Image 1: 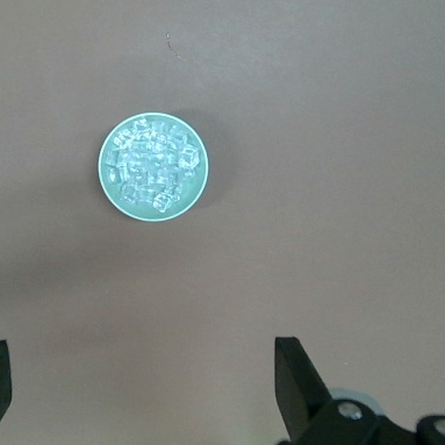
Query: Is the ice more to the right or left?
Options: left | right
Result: left
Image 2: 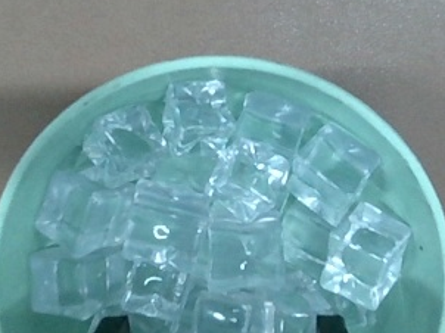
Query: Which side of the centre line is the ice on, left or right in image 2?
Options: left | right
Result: right
